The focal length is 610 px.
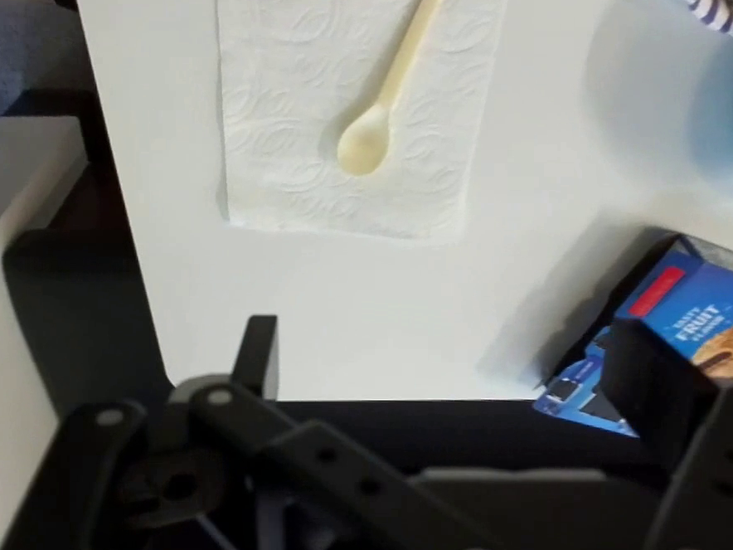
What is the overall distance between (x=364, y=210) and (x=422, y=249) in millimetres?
65

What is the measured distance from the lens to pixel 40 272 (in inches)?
30.23

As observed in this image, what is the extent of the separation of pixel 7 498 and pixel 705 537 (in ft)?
3.23

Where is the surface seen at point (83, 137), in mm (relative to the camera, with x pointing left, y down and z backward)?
(523, -254, -1093)

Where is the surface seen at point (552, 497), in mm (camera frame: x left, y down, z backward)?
(-28, 34, -95)

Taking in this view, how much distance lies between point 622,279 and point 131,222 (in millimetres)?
418

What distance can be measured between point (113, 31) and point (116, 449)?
1.181ft

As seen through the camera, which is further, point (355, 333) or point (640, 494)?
point (355, 333)

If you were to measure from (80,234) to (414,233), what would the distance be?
1.709 ft

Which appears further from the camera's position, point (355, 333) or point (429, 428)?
point (429, 428)

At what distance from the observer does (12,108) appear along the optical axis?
3.433 feet

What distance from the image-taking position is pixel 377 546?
0.244 ft

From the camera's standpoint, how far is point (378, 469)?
0.09m

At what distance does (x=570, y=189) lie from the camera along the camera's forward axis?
0.48 meters

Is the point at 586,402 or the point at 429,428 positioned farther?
the point at 429,428

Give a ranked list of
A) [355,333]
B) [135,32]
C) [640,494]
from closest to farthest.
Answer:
[640,494] < [135,32] < [355,333]

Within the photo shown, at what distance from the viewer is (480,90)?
0.42m

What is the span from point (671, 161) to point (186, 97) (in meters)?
0.36

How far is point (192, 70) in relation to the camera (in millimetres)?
401

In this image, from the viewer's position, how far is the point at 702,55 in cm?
42.3

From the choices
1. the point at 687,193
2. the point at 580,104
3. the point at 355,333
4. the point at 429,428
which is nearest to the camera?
the point at 580,104

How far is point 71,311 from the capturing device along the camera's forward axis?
0.81 metres

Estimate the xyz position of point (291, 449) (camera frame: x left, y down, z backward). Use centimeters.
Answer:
(1.2, 2.7, -9.2)
